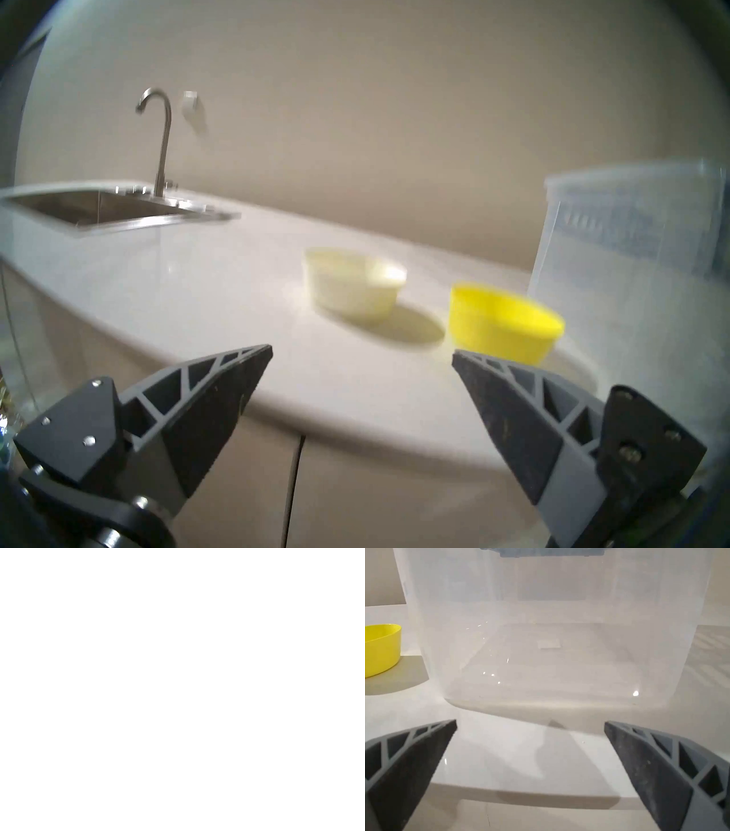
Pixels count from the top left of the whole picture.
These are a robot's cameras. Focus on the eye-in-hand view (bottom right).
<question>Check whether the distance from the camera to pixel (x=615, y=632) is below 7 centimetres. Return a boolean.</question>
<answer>false</answer>
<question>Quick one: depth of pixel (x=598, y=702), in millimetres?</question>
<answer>213 millimetres</answer>
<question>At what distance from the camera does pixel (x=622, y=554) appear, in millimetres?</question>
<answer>139 millimetres</answer>
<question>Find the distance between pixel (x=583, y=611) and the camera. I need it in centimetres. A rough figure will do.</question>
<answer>16 centimetres</answer>
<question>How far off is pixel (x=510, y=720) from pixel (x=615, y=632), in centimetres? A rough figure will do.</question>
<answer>11 centimetres</answer>
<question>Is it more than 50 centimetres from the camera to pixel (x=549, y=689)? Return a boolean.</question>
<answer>false</answer>
